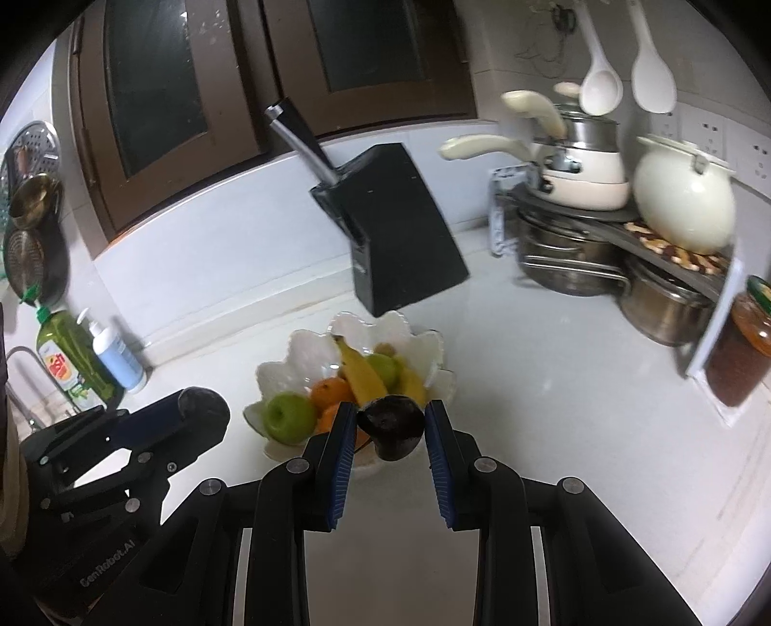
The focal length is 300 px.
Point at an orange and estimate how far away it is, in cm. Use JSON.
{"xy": [327, 392], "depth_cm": 27.6}
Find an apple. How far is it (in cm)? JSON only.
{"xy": [290, 413], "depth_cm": 24.4}
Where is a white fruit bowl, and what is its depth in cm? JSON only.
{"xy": [312, 359], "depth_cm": 32.8}
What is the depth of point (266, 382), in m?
0.289
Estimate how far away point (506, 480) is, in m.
0.070
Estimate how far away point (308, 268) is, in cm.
46.9
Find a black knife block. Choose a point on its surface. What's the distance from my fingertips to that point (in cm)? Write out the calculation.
Where the fingertips would meet: at (392, 412), depth ≈ 12.9 cm
Black knife block: at (405, 255), depth ≈ 38.9 cm
Ahead = object depth - fingertip depth = 38.9 - 12.9 = 26.0 cm
Right of the fingertips ≈ 2.0 cm
Down from the fingertips ≈ -13.7 cm
Total distance = √(ahead² + right² + down²) = √(26.0² + 2.0² + (-13.7)²) = 29.5 cm
